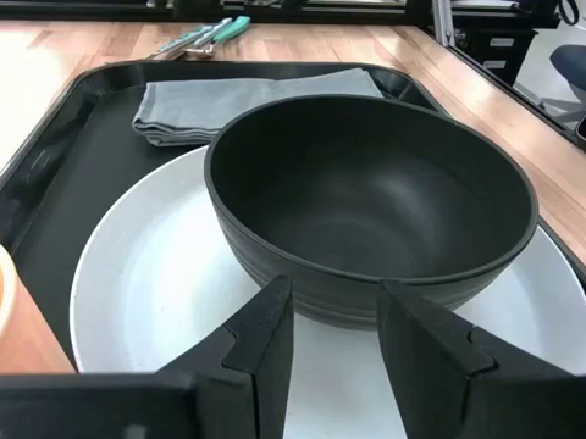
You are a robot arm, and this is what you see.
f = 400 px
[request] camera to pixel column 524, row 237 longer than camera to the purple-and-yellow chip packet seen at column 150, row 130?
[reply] No purple-and-yellow chip packet in view, so I can't say.
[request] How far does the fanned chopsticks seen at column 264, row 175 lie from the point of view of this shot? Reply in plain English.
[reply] No fanned chopsticks in view, so I can't say.
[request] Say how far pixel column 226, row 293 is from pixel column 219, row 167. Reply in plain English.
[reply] Estimated: 7.5 centimeters.
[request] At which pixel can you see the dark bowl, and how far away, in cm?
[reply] column 370, row 200, 24.7 centimeters
